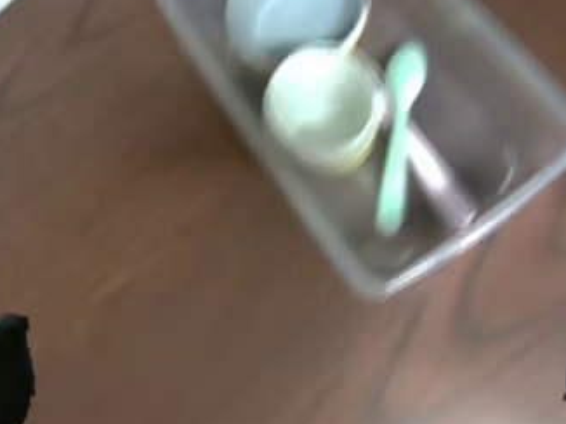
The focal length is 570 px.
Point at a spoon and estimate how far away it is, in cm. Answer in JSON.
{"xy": [405, 73], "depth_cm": 49.4}
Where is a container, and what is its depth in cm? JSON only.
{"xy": [502, 122], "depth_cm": 47.8}
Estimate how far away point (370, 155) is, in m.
0.493
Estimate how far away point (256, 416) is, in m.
0.451
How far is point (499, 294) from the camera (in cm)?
43.9
